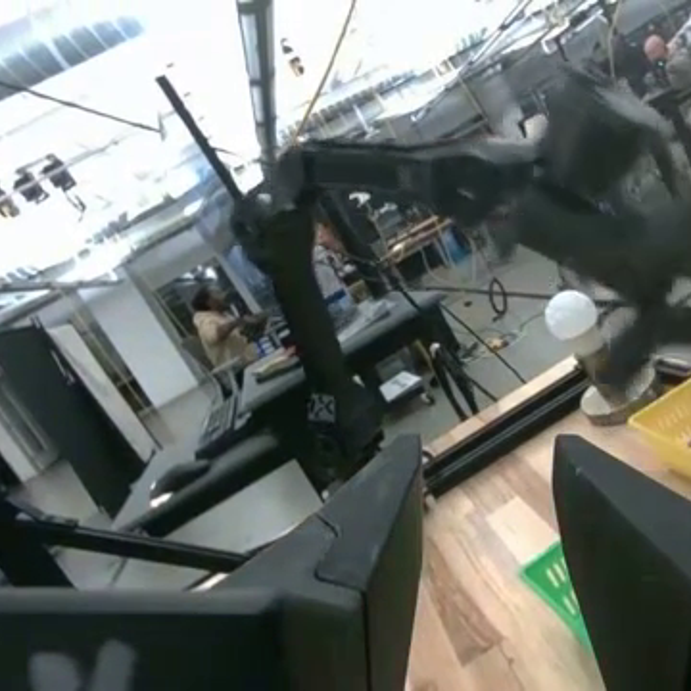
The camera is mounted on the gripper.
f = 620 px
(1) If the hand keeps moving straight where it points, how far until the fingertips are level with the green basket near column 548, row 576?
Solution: 0.275 m
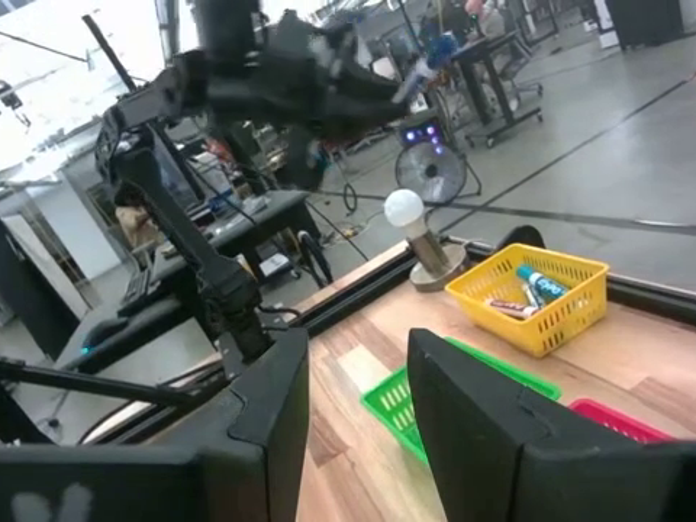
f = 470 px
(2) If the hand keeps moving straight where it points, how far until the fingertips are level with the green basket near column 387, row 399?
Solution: 0.294 m
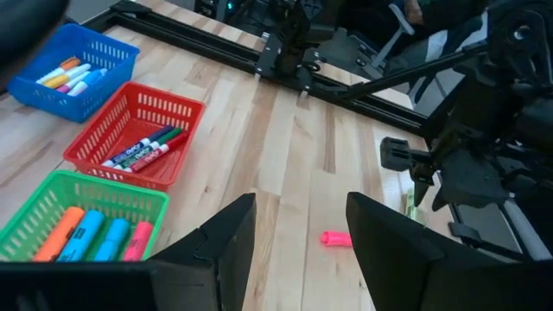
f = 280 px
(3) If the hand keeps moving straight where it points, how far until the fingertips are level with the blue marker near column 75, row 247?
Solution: 0.121 m
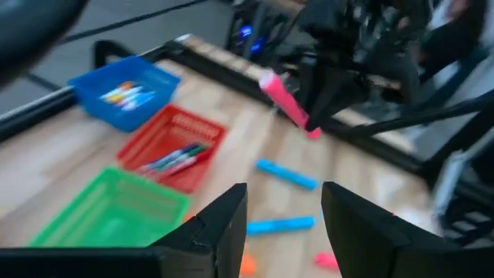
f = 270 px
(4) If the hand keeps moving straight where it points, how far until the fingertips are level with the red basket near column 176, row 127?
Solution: 0.354 m
